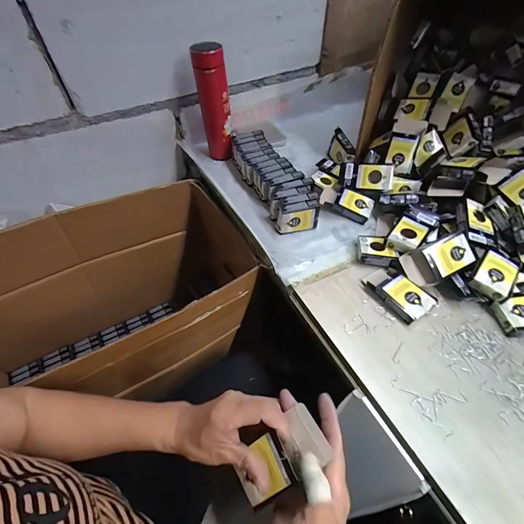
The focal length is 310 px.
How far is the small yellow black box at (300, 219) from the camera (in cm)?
55.3
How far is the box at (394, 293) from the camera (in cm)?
46.8
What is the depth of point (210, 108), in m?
0.63
